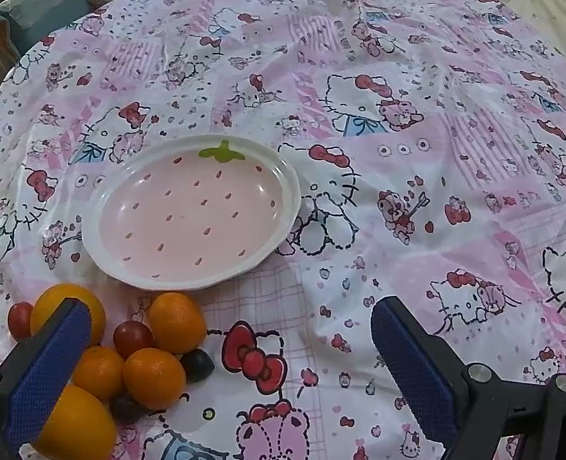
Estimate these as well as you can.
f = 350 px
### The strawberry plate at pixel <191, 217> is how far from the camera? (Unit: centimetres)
It's 32.0 cm away.

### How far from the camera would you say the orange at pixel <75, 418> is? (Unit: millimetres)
Estimated at 156 mm.

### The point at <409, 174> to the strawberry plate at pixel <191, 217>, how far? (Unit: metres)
Close to 0.213 m.

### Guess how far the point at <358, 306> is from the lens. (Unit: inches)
It's about 9.7 in away.

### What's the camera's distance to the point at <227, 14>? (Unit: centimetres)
Somewhere near 58.9 cm.

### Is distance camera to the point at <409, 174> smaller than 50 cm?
yes

